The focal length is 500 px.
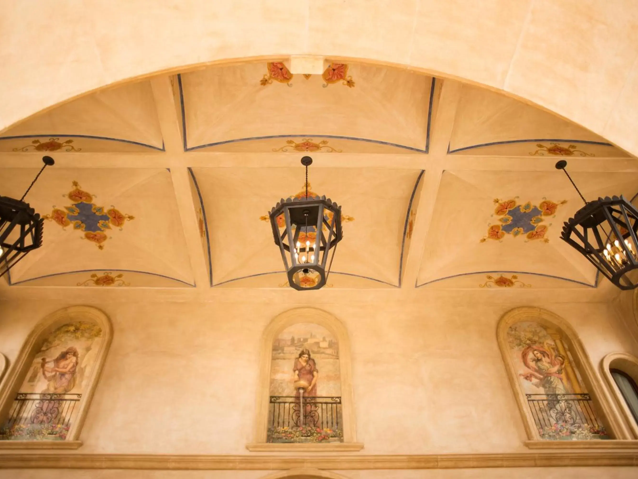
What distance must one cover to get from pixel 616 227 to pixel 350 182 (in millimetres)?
3998

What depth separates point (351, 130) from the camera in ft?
23.2

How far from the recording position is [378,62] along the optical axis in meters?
3.45

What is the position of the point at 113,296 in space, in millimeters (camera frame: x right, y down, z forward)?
(-3580, 983, 8661)

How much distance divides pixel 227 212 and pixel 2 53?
5.42m

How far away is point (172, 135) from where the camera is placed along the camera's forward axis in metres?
6.75

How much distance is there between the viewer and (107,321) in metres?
8.30

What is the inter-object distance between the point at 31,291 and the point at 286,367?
14.9 ft

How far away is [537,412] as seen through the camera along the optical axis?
7.55m

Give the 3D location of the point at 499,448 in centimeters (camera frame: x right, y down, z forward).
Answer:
(249, 288, 697)

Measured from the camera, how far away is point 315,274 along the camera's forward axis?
29.5 feet

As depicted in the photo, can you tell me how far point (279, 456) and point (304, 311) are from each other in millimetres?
2537

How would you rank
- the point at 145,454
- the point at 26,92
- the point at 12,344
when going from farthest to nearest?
1. the point at 12,344
2. the point at 145,454
3. the point at 26,92

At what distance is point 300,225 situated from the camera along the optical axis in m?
4.70

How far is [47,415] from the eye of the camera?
7.32 meters

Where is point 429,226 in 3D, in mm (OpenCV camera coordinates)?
(1807, -213, 8226)

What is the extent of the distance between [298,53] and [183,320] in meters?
6.07

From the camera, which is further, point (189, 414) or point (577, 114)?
point (189, 414)

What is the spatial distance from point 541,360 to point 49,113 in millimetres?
8237

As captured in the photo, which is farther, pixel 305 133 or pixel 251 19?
pixel 305 133

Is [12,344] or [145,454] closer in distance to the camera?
[145,454]

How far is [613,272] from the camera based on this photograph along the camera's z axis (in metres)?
4.52

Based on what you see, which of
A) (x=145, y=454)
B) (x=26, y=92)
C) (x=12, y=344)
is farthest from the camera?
(x=12, y=344)
